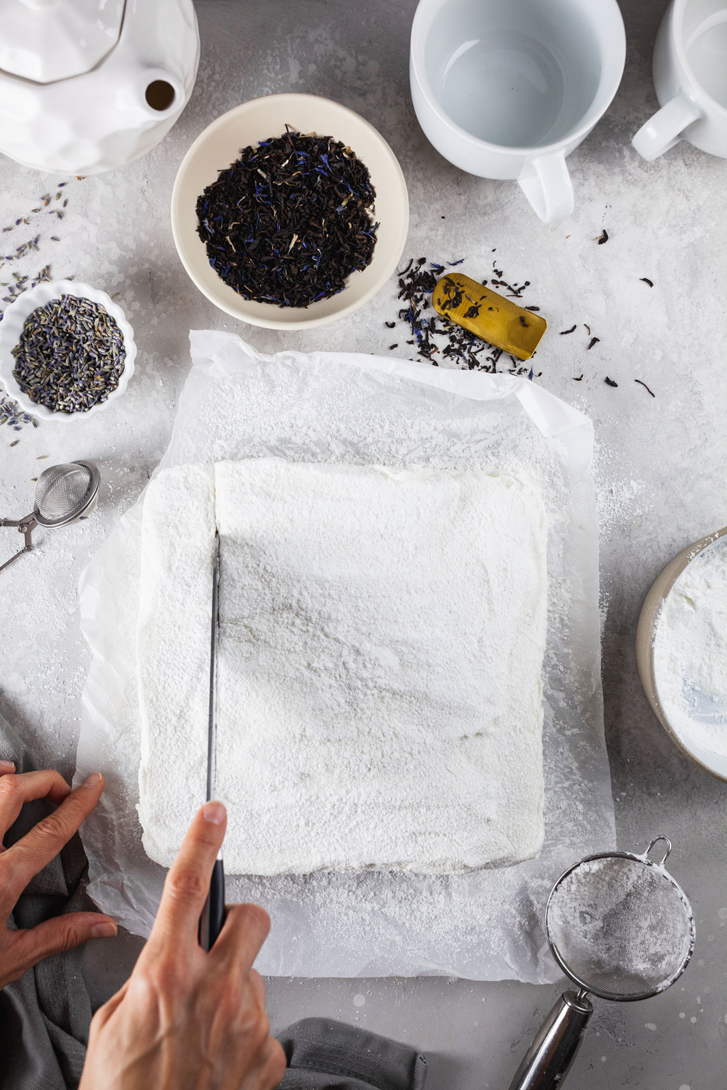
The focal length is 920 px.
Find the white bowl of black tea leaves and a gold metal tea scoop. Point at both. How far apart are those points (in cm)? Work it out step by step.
White bowl of black tea leaves: at (289, 212), depth ≈ 45.8 cm
Gold metal tea scoop: at (488, 315), depth ≈ 48.1 cm
Offset across the image ≈ 11.2 cm
Depth offset = 48.1 − 45.8 = 2.3 cm
Total distance = √(offset across the image² + depth offset²) = √(11.2² + 2.3²) = 11.4 cm
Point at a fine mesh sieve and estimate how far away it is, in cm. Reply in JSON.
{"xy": [621, 924], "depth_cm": 46.4}
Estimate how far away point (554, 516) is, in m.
0.48
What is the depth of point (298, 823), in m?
0.46
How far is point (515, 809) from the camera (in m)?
0.46
